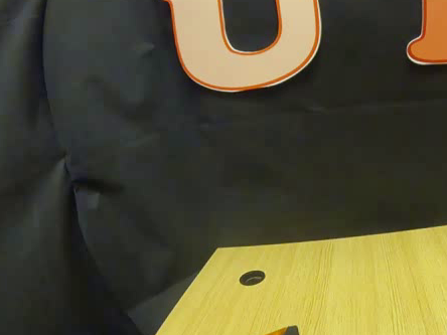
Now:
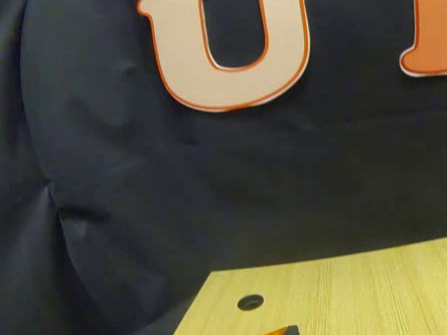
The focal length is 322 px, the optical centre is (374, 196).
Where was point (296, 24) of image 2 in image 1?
[309, 12]
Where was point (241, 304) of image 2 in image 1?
[243, 279]
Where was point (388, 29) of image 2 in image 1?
[396, 19]
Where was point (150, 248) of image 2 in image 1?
[159, 222]
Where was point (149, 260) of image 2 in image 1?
[157, 233]
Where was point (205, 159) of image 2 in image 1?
[217, 137]
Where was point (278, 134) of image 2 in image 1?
[287, 115]
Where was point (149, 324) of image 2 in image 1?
[152, 297]
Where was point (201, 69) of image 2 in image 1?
[218, 52]
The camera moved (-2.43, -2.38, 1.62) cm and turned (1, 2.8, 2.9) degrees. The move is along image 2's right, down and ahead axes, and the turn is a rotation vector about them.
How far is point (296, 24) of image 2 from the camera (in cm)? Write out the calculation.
Same point in image 1: (309, 12)
Lens distortion: too large to triangulate
Depth ≈ 40.4 cm
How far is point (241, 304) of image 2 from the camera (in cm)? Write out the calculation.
Same point in image 1: (243, 279)
Lens distortion: too large to triangulate
Depth ≈ 55.0 cm
